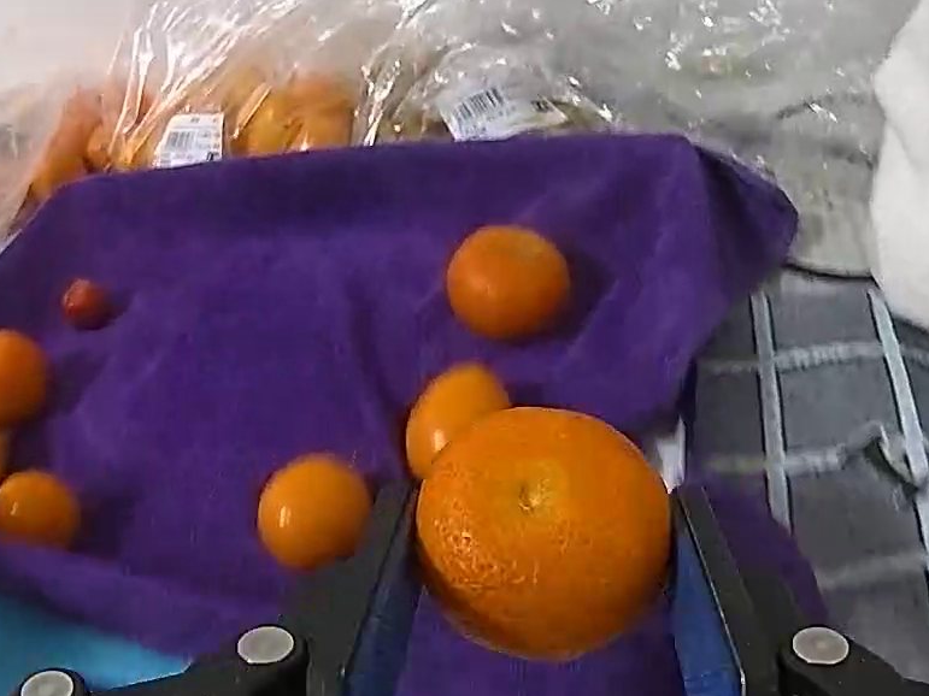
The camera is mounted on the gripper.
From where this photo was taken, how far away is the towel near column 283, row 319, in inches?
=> 11.1 in
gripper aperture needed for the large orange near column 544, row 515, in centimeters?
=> 3.7 cm
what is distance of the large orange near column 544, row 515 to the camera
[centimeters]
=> 10.1 cm
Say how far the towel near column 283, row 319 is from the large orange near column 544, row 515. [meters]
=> 0.210 m
